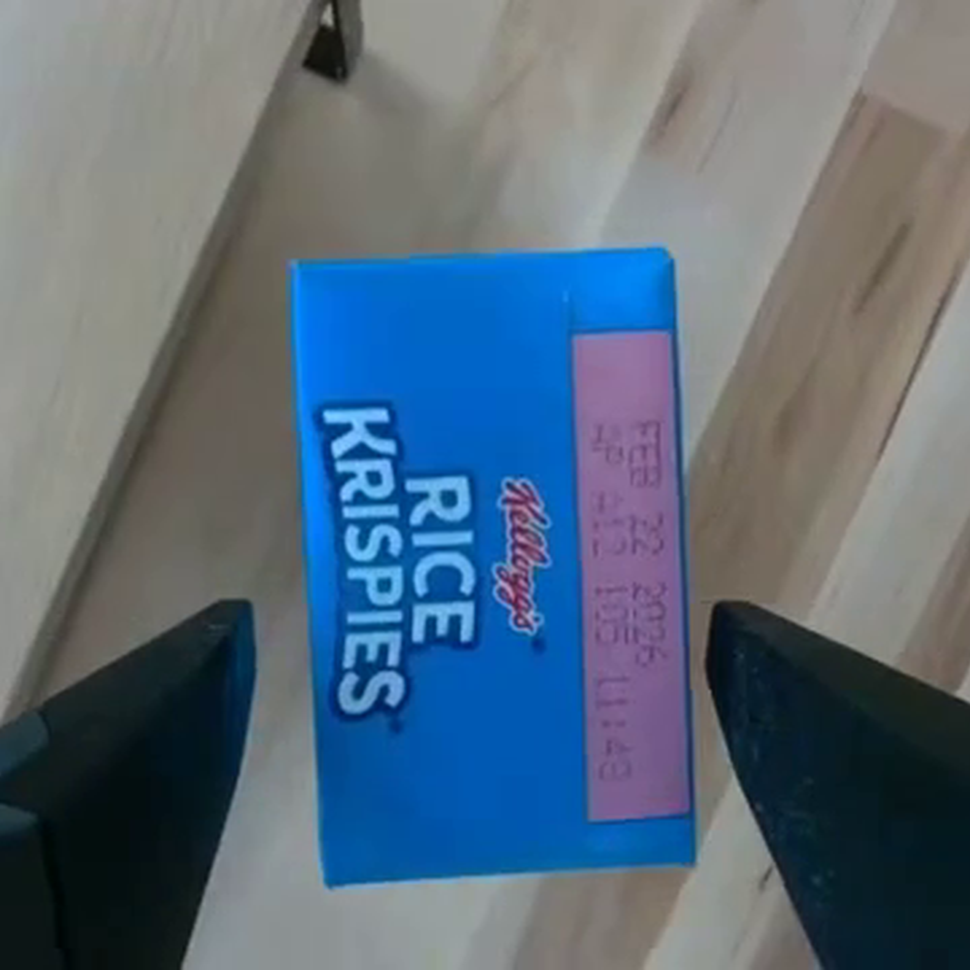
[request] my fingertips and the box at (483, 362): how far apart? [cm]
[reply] 3.6 cm
